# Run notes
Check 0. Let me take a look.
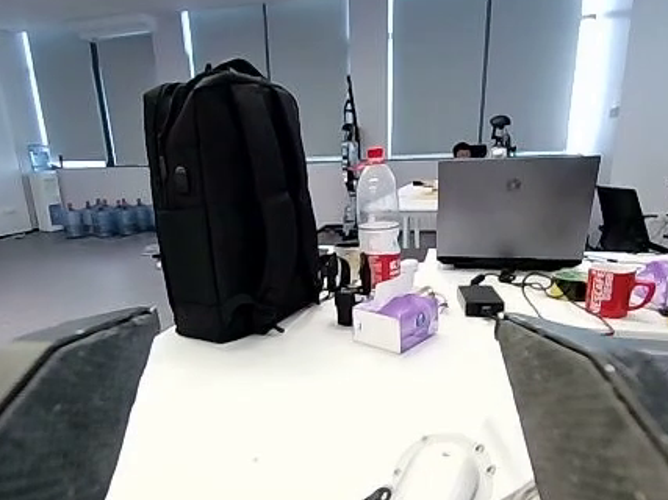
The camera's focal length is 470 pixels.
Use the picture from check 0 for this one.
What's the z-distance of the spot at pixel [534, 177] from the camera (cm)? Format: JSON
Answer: {"result_cm": 107.0}
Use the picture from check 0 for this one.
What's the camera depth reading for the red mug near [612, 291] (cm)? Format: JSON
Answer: {"result_cm": 87.3}
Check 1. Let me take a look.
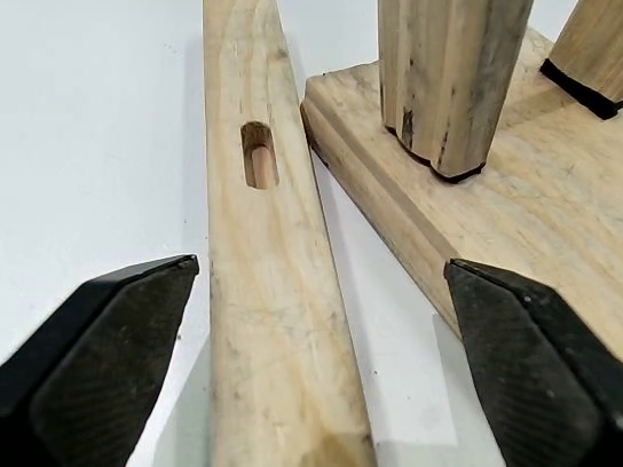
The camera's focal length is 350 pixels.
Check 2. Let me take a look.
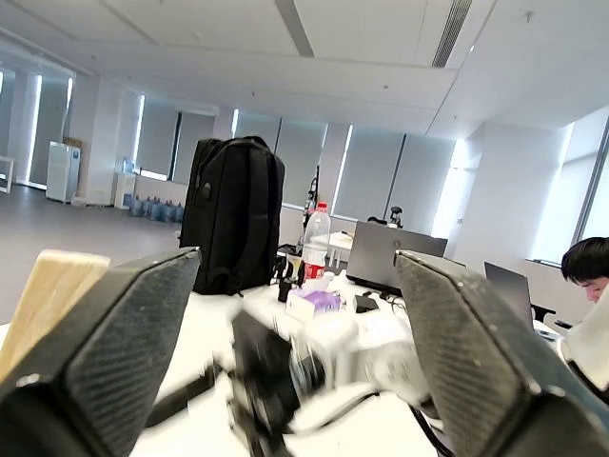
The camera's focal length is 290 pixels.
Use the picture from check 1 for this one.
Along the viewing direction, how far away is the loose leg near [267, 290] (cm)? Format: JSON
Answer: {"result_cm": 9.5}
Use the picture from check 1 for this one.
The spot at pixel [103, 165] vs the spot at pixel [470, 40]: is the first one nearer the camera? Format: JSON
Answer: {"result": false}
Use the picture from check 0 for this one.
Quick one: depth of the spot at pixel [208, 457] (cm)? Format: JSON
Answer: {"result_cm": 46.2}
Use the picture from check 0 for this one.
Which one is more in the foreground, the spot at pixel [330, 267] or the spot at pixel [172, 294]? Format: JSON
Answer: {"result": "spot at pixel [172, 294]"}
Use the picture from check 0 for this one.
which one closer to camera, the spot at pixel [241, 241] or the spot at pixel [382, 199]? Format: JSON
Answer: {"result": "spot at pixel [241, 241]"}
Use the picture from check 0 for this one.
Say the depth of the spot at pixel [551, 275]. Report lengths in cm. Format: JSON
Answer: {"result_cm": 112.5}
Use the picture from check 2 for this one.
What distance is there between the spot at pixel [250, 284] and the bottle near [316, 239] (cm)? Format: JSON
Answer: {"result_cm": 24.2}
